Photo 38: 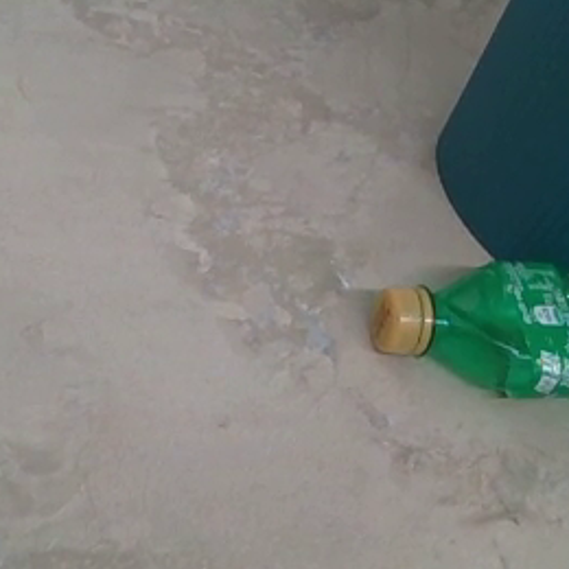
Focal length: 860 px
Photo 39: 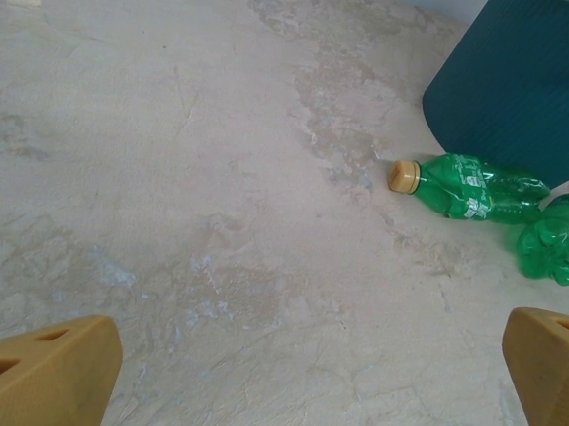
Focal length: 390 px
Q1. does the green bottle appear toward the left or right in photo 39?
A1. Right.

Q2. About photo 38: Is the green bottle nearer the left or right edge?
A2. Right.

